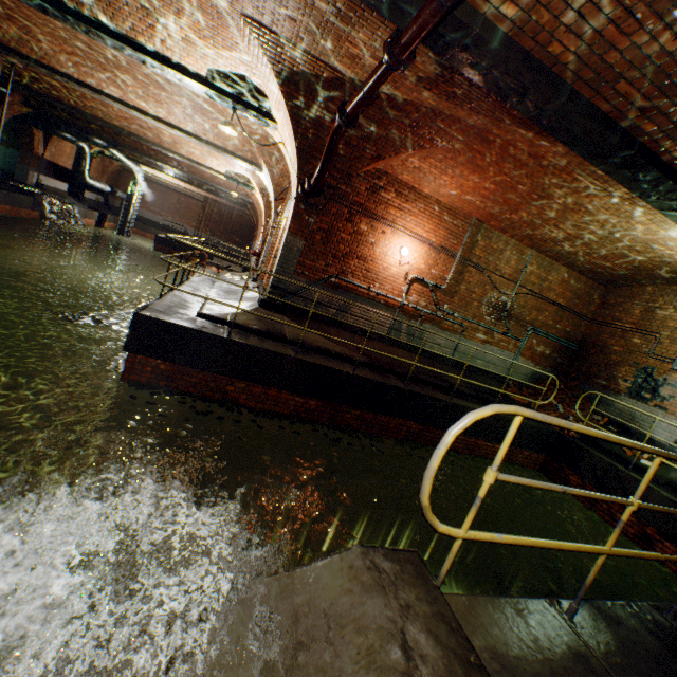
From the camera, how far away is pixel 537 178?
648 cm

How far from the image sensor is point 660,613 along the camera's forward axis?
279cm

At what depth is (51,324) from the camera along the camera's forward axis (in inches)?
649

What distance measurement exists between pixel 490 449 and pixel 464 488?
3.89 ft

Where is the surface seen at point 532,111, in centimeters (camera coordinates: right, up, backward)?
(233, 272, -406)

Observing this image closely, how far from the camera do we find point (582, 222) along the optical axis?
7.68 metres

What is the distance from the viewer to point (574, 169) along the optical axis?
18.0ft

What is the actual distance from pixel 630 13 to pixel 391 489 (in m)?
8.15

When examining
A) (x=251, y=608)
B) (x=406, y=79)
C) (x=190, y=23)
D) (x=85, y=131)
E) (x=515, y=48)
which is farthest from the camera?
(x=85, y=131)

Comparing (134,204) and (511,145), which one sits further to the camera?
(134,204)

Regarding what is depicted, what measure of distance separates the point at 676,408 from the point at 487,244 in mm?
6292

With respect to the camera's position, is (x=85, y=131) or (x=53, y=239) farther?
(x=53, y=239)

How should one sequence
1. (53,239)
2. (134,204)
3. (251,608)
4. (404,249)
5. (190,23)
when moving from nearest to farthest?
(251,608) < (190,23) < (404,249) < (53,239) < (134,204)

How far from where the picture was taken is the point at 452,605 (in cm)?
207

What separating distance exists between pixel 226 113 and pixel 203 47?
3402mm

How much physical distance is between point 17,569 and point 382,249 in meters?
9.39

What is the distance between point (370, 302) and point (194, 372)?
15.7ft

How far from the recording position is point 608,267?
960 cm

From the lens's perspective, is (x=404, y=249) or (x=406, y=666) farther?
(x=404, y=249)

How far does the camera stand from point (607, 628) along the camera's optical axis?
2.38 m

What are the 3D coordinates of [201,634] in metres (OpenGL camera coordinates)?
(-0.59, -1.28, -1.46)

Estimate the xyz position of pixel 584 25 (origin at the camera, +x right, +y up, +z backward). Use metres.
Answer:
(2.25, 2.86, -3.09)

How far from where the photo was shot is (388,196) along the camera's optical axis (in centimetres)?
838
